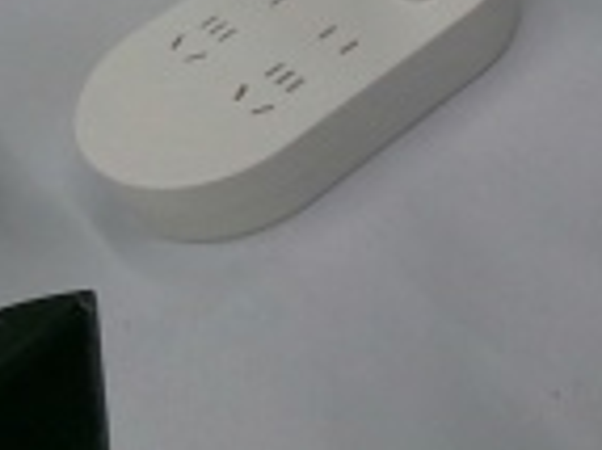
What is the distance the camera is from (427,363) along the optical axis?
0.27m

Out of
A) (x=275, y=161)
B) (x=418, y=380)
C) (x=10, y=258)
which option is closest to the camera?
(x=418, y=380)

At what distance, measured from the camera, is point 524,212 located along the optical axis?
293 millimetres

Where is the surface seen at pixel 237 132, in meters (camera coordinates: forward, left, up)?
(0.313, 0.019, 0.031)

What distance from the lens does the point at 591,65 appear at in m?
0.33

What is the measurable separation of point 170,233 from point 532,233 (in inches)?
4.90

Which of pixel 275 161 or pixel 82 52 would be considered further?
pixel 82 52

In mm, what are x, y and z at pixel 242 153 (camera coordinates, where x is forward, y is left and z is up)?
(306, 18, 23)

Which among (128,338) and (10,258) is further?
(10,258)

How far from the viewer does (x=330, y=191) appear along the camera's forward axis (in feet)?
1.07

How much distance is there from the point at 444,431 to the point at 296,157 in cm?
10.5

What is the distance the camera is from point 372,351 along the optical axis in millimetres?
277

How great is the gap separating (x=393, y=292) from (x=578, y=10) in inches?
5.68

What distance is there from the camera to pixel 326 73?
31.9 centimetres

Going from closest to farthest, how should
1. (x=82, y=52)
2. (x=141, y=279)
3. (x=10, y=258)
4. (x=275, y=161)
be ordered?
(x=275, y=161), (x=141, y=279), (x=10, y=258), (x=82, y=52)

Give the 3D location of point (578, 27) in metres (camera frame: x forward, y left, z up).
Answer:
(0.342, -0.107, 0.076)

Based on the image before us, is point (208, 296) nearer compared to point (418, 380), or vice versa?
point (418, 380)

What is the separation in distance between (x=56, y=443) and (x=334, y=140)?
236 mm

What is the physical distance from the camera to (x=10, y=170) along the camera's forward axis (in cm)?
38.7

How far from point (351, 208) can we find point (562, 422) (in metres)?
0.11

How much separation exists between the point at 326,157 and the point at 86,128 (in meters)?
0.09

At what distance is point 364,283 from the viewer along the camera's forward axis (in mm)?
295

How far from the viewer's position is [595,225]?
11.06 inches
